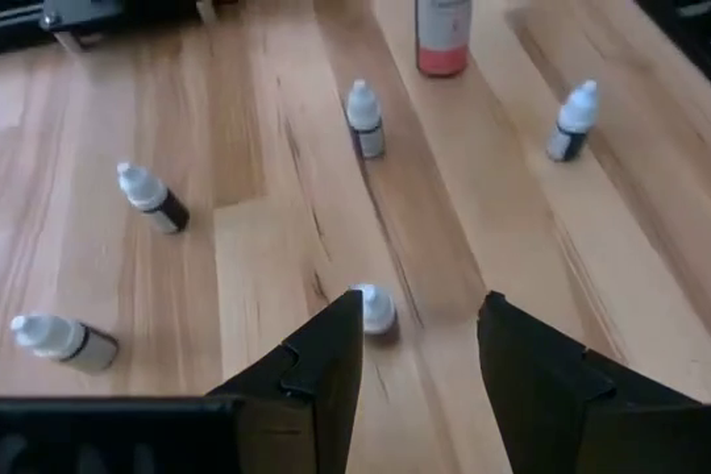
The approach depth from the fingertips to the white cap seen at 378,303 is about 60 mm.
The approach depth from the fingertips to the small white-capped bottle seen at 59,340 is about 56 mm.
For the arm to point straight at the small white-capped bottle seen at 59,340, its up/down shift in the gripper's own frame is 44 mm down.
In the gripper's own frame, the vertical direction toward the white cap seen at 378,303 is down.
